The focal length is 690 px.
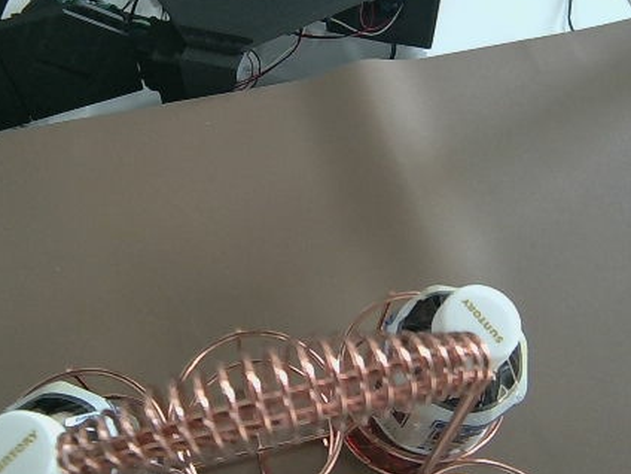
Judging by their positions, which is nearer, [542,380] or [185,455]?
[185,455]

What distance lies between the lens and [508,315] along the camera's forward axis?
14.00 inches

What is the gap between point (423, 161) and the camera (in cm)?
61.7

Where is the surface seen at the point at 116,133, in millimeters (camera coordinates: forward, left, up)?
(625, 183, 95)

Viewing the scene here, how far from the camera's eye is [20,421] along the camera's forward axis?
290mm

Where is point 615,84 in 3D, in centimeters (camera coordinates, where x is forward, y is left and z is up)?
(65.7, -27.9, 14.3)

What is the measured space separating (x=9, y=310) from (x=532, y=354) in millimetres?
412

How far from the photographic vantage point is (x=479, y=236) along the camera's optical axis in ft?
1.922

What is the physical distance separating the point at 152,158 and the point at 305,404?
0.381 metres

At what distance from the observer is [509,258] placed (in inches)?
22.74

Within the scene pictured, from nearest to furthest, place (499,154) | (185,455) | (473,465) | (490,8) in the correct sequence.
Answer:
1. (185,455)
2. (473,465)
3. (499,154)
4. (490,8)

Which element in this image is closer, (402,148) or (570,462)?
(570,462)

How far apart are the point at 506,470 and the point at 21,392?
0.361m

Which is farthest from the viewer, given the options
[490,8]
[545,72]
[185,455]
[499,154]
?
[490,8]

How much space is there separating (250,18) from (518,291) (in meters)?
0.354

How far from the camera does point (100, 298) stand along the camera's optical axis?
555 mm

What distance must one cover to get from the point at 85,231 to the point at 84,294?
0.188ft

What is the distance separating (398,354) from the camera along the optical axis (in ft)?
0.989

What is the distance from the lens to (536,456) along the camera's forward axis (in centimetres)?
51.0

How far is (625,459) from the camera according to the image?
0.510m

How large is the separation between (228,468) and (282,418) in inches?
9.34

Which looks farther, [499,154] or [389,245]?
[499,154]

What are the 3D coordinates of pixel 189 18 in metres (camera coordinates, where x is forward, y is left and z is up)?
(0.666, 0.123, 0.214)
